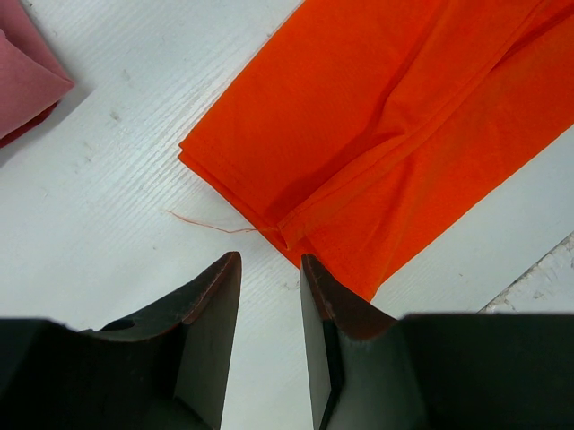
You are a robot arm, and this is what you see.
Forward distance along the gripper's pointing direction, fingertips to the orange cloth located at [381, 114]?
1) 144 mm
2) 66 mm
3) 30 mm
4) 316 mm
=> 1
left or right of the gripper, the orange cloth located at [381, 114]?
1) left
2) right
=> 2
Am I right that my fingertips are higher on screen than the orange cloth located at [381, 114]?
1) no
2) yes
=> 1
